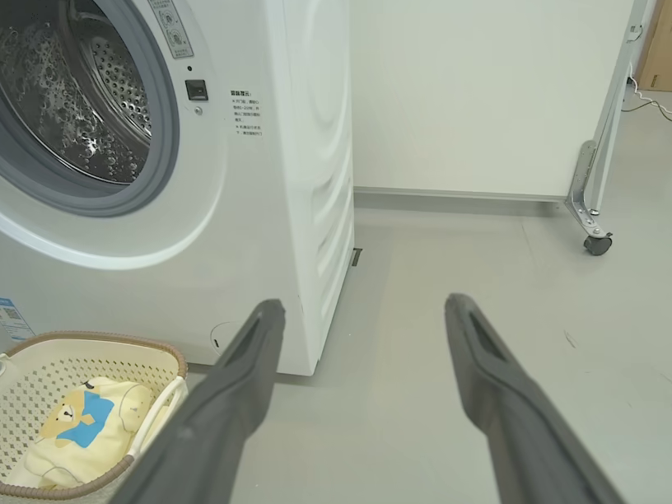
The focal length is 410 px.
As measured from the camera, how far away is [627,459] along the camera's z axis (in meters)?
0.55

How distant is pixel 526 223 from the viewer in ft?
3.64

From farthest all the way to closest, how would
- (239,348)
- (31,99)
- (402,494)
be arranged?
(31,99), (402,494), (239,348)

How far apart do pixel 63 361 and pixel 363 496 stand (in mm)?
493

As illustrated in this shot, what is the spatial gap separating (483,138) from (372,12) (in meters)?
0.41

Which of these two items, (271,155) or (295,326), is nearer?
(271,155)

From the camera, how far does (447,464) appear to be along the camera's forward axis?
1.858ft

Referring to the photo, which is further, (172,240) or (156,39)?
(172,240)

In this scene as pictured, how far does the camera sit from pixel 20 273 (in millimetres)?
677

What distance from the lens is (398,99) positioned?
102.8 centimetres

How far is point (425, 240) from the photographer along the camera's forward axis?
41.84 inches

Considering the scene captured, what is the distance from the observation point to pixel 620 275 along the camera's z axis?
0.90 metres

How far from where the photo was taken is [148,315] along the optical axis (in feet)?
2.20

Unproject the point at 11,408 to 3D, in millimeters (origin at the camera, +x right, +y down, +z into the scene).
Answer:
(-466, 226, 610)

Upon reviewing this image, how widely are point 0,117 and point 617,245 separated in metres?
1.26

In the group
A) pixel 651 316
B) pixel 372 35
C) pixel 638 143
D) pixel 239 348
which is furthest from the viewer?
pixel 638 143

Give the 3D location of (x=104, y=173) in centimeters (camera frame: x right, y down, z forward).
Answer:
(-33.4, -11.3, 62.0)

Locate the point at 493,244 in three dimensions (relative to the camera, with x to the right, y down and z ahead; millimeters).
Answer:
(411, -18, 1039)

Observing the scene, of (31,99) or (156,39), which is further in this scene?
(31,99)

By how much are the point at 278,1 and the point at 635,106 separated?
240.1cm

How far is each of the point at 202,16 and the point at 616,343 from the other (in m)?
0.84

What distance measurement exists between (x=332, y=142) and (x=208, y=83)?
26.7 centimetres

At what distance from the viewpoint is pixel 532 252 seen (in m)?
1.00
